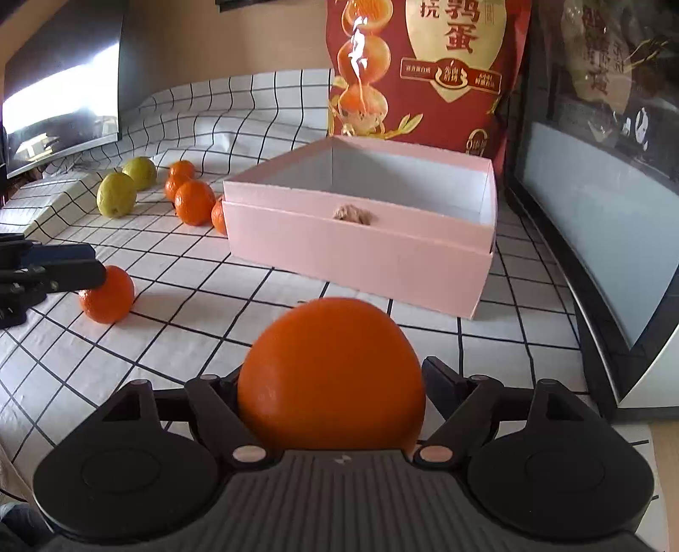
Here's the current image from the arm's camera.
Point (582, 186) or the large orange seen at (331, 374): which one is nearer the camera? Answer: The large orange seen at (331, 374), by the look of it.
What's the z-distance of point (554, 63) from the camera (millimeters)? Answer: Roughly 264 millimeters.
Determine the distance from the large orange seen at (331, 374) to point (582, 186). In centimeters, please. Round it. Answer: Around 25 centimeters, point to point.
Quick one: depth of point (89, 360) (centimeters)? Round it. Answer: Point (89, 360) sits about 16 centimeters away.
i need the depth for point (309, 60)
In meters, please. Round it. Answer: Somewhere near 0.41 meters.
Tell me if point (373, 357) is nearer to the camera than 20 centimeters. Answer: Yep
